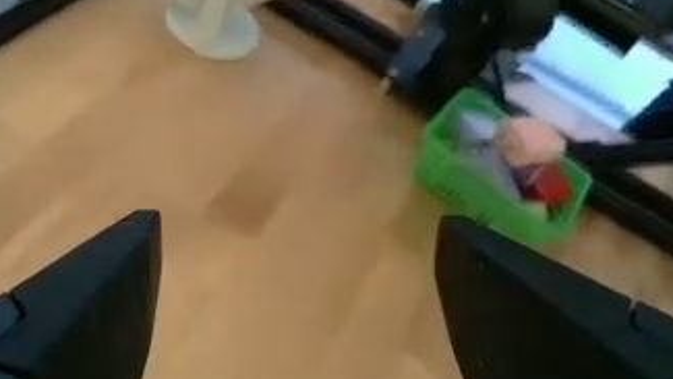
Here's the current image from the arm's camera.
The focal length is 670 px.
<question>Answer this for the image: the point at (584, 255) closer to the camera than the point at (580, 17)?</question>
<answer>Yes</answer>
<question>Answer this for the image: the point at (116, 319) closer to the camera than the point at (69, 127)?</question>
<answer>Yes</answer>
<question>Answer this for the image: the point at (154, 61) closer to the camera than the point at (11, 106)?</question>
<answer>No</answer>
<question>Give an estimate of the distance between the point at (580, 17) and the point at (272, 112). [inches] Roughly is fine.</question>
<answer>~22 in</answer>
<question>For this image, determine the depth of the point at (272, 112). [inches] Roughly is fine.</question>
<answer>~26 in</answer>
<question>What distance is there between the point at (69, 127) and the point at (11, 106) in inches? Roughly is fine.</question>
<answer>~2 in</answer>
